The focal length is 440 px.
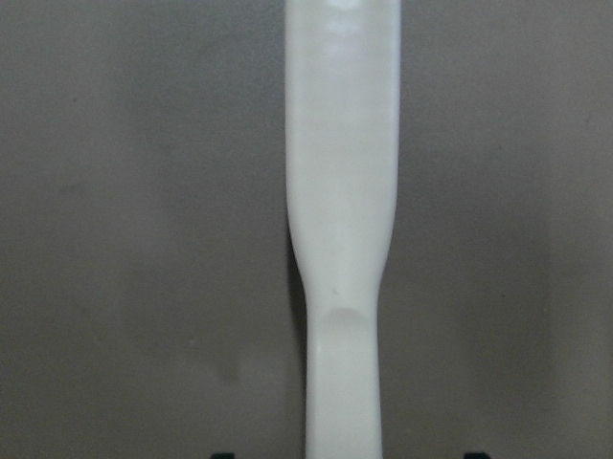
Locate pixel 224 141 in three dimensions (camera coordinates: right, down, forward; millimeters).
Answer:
(-39, -41, 209)

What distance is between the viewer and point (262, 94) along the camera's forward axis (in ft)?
0.683

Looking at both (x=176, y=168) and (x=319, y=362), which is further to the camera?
(x=176, y=168)

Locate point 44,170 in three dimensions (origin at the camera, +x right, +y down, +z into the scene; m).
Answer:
(-0.125, -0.027, 0.210)

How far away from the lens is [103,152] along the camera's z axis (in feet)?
0.686

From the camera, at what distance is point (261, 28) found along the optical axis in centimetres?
20.8

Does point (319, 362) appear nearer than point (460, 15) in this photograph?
Yes

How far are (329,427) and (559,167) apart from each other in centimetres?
15.7

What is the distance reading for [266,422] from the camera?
0.209 metres

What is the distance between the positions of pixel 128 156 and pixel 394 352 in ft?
0.511

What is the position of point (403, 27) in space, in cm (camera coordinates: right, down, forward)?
(4.5, -9.4, 20.8)

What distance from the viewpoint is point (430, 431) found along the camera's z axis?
0.209 m

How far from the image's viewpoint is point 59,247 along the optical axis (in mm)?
210

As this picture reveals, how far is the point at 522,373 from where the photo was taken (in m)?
0.208

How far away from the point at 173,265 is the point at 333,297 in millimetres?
84

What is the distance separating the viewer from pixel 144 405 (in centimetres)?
21.0

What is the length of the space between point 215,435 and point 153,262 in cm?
8.7

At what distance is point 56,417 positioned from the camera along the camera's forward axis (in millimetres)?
210

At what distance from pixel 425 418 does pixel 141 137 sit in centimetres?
18.9

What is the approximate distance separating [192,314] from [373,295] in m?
0.089
